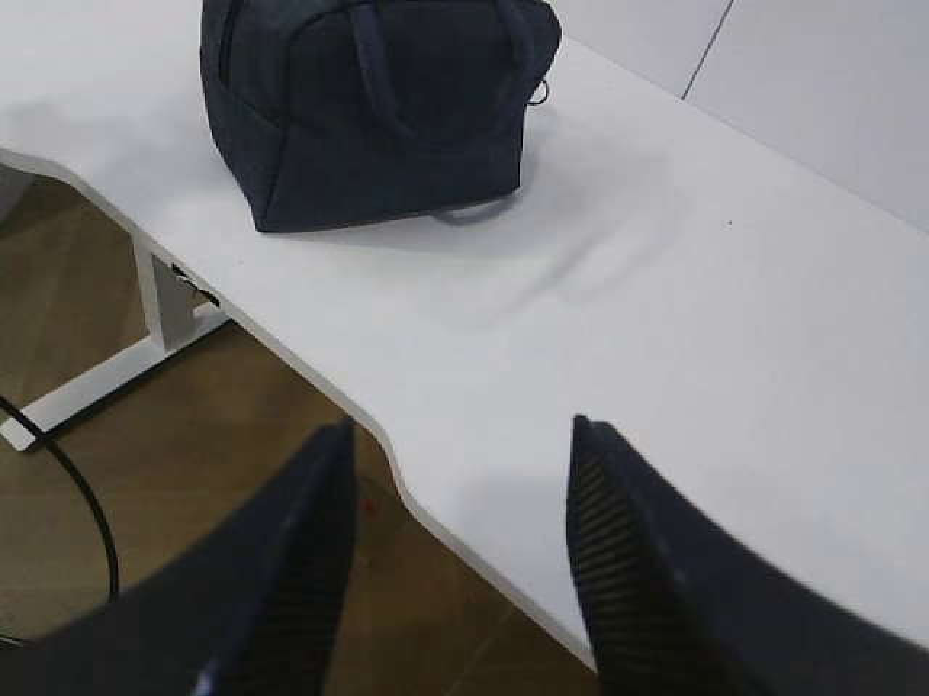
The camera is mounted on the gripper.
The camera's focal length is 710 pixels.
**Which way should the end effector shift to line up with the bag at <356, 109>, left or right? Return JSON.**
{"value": "left"}

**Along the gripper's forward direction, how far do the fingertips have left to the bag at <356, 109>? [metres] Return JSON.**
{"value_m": 0.356}

